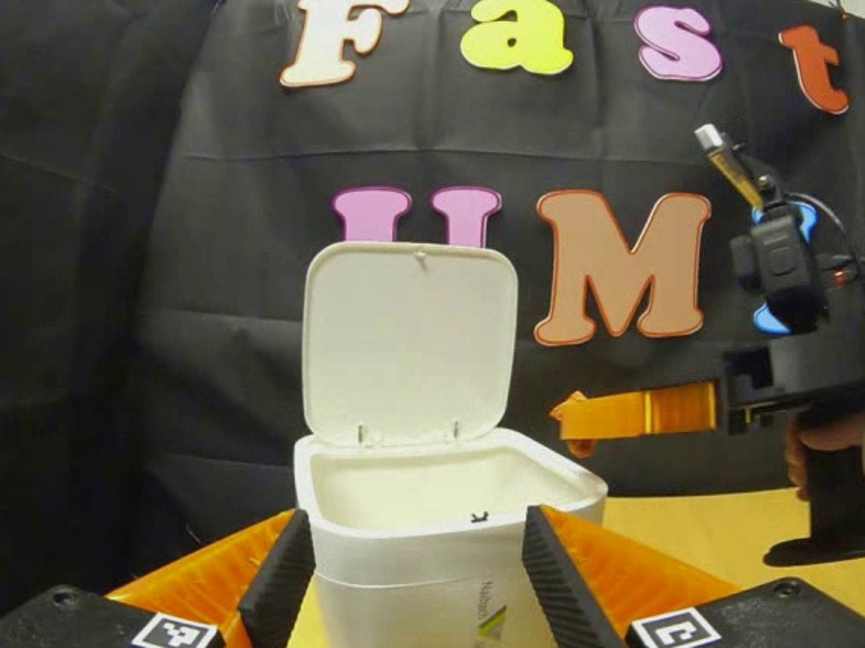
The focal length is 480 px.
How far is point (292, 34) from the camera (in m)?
0.905
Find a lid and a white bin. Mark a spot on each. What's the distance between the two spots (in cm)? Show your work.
Lid: at (411, 303), depth ≈ 39.0 cm
White bin: at (417, 481), depth ≈ 39.6 cm
Offset across the image ≈ 18.2 cm
Depth offset = 39.6 − 39.0 = 0.6 cm
Distance = √(offset across the image² + depth offset²) = √(18.2² + 0.6²) = 18.2 cm
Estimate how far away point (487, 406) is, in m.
0.423
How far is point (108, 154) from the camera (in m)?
0.691
